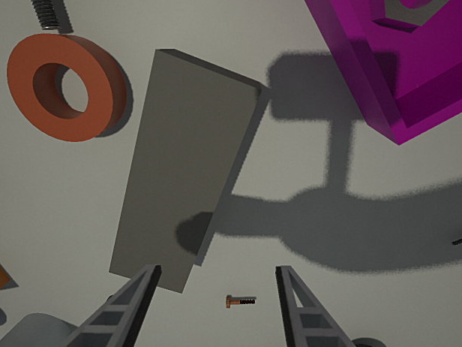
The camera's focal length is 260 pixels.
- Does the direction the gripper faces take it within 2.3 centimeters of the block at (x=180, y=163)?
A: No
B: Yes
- A: No
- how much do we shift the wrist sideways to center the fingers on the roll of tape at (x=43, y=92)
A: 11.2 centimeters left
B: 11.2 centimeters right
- A: 11.2 centimeters left
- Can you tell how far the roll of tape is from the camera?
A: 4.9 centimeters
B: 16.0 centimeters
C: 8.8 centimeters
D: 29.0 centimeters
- B: 16.0 centimeters
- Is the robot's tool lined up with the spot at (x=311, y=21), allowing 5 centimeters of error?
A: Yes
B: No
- B: No
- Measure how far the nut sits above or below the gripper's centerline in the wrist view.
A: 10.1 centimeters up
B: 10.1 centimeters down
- A: 10.1 centimeters up
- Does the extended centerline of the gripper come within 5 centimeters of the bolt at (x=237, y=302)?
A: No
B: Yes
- A: No
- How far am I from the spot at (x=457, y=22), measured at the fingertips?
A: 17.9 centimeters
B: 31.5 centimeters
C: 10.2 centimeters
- A: 17.9 centimeters
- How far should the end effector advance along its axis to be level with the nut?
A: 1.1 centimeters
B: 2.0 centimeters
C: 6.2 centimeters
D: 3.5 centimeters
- C: 6.2 centimeters
